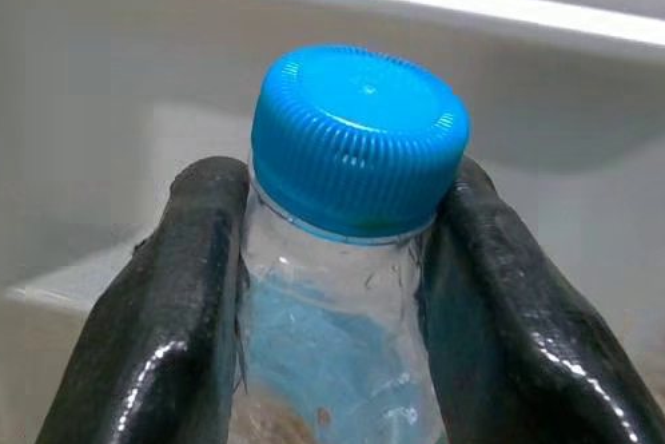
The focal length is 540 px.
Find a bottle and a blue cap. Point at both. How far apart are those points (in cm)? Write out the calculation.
Bottle: pixel (327, 347), depth ≈ 9.1 cm
Blue cap: pixel (361, 139), depth ≈ 6.9 cm
Offset in the image plane ≈ 3.4 cm
Depth offset = 9.1 - 6.9 = 2.2 cm
Distance = sqrt(offset in the image plane^2 + depth offset^2) = sqrt(3.4^2 + 2.2^2) = 4.0 cm
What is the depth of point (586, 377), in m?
0.057
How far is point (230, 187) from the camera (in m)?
0.081
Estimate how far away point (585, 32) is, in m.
0.187
